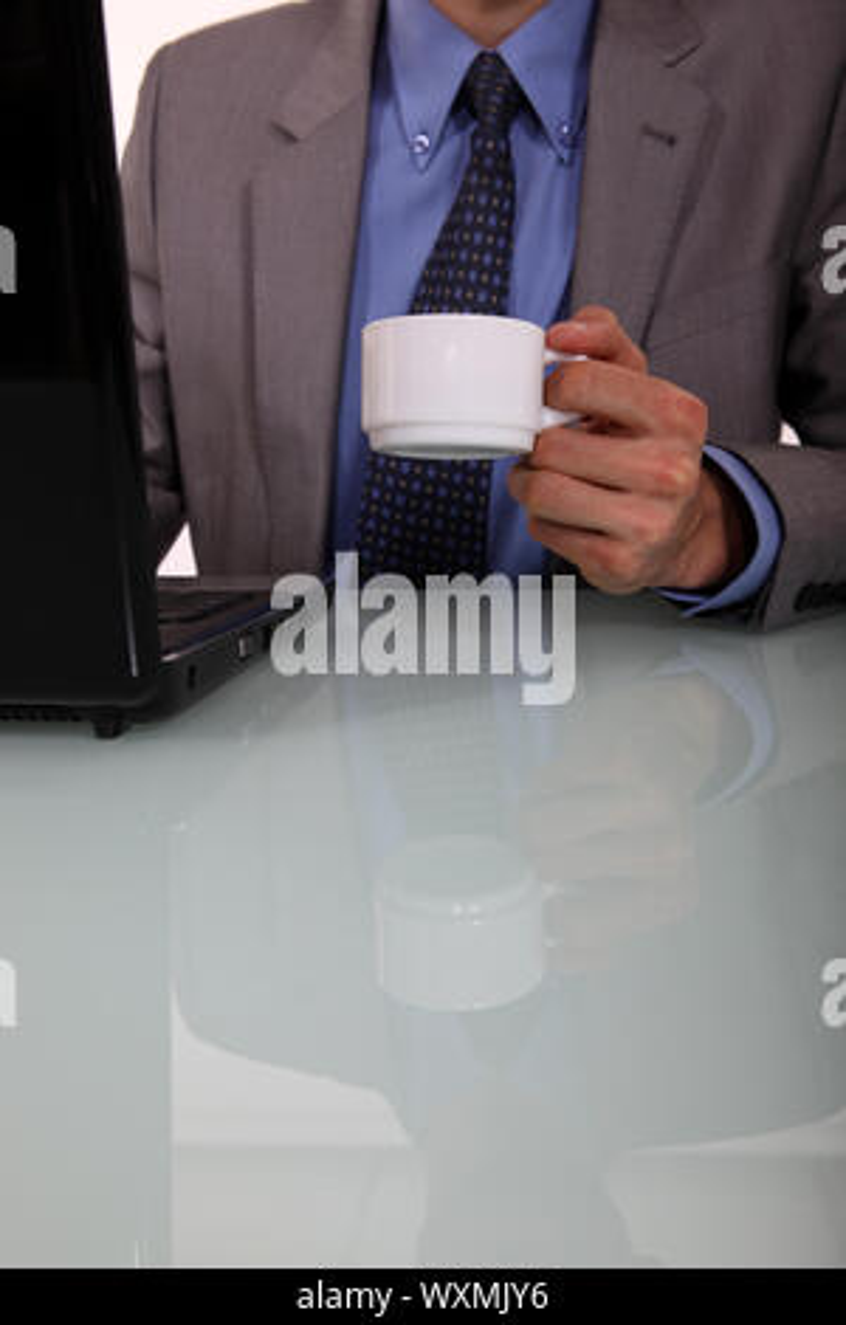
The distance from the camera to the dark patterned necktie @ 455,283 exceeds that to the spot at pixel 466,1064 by 525 millimetres.
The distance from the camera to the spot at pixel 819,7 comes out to 990 millimetres.
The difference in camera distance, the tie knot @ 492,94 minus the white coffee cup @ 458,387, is 327 millimetres.
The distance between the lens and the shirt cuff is 771 millimetres.
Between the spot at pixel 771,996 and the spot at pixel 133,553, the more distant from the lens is the spot at pixel 133,553.
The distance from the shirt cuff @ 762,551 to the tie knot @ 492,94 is 368 millimetres.
